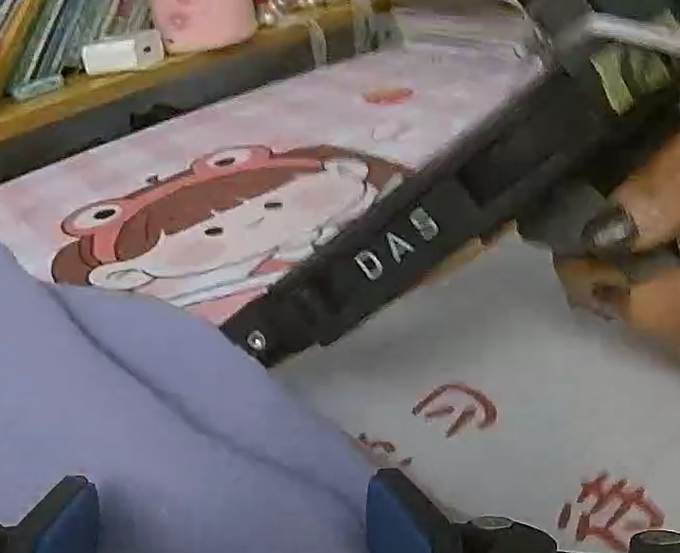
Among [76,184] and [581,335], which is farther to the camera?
[76,184]

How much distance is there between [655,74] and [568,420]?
0.346 feet

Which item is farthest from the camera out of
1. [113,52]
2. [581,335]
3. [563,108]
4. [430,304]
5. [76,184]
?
[113,52]

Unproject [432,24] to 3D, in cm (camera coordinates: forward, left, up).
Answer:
(66.0, -8.6, 22.3)

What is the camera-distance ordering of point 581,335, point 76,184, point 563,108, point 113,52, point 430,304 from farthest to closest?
1. point 113,52
2. point 76,184
3. point 430,304
4. point 581,335
5. point 563,108

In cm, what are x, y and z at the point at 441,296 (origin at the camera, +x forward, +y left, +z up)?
(29.6, -3.9, -0.7)

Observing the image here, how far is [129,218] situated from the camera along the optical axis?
41.1 centimetres

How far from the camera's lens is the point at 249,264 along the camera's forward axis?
13.56 inches

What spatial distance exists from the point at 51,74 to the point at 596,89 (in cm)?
52.4

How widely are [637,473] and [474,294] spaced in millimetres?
111

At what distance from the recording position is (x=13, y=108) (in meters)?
0.545

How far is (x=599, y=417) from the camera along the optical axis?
223 mm

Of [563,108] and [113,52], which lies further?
[113,52]

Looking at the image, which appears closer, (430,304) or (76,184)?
(430,304)

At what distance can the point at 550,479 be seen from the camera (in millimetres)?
203

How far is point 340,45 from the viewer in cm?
68.4

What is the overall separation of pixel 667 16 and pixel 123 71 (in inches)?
19.33

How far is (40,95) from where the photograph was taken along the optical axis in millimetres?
559

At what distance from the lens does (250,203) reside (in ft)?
1.341

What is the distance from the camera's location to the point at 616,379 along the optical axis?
0.238 m

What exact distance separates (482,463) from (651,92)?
0.110m

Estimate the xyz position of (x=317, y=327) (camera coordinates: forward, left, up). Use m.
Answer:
(0.183, 0.005, -0.012)
